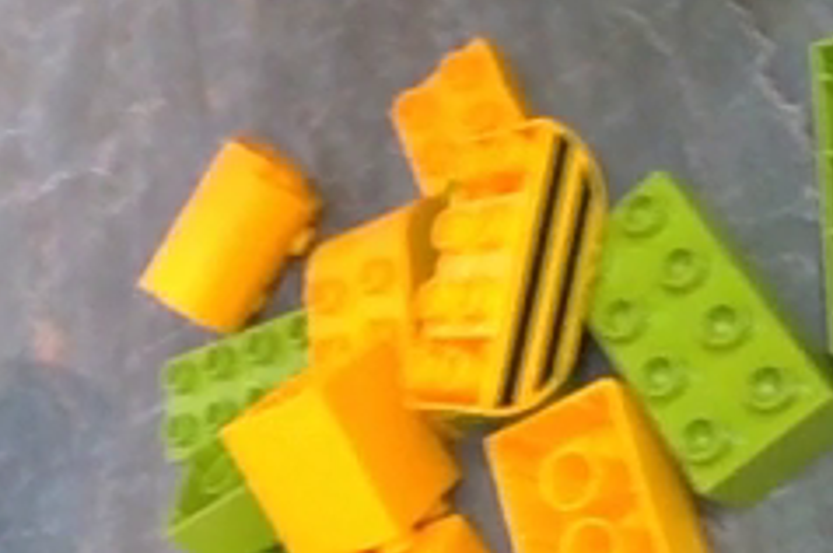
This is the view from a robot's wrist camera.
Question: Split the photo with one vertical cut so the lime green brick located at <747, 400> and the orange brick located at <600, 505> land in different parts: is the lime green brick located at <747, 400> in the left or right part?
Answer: Right

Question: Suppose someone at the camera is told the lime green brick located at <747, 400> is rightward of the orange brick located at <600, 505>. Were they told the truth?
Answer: Yes

